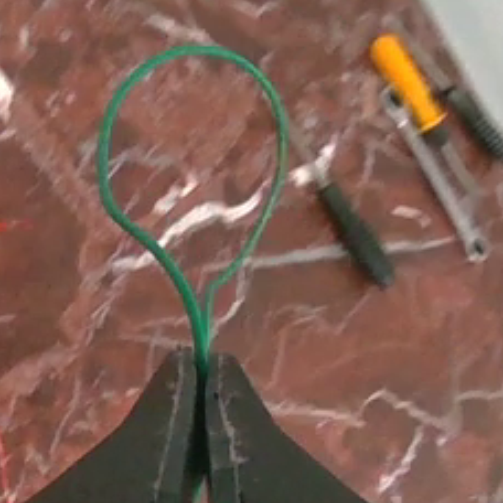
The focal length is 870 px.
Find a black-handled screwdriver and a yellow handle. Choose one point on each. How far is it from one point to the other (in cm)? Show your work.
Black-handled screwdriver: at (360, 241), depth ≈ 52.9 cm
Yellow handle: at (393, 65), depth ≈ 59.8 cm
Offset across the image ≈ 12.9 cm
Depth offset = 59.8 - 52.9 = 6.9 cm
Distance = sqrt(offset across the image^2 + depth offset^2) = sqrt(12.9^2 + 6.9^2) = 14.6 cm
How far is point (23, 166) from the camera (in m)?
0.434
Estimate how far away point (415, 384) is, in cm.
53.9
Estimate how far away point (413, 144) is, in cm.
59.7
